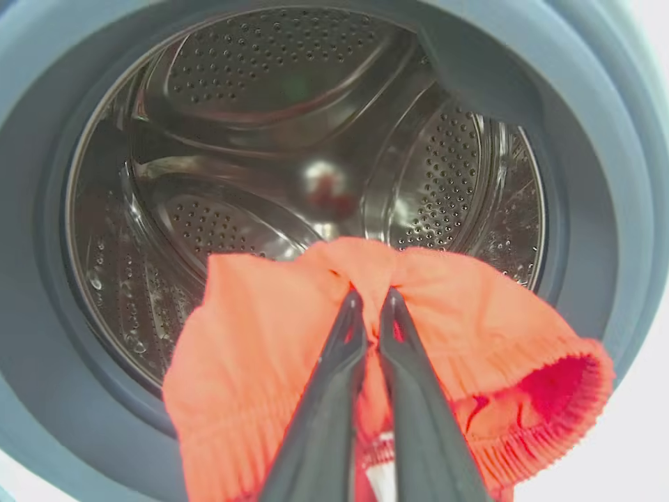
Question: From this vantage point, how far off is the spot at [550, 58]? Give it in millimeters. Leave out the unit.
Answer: 85

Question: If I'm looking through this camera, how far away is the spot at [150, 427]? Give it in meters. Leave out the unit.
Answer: 0.232

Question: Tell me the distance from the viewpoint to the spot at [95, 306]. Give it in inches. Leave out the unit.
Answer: 8.5

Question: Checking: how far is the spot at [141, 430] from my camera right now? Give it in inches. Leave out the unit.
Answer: 8.8

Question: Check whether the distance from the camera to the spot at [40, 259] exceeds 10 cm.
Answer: Yes

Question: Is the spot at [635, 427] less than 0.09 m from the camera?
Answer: No

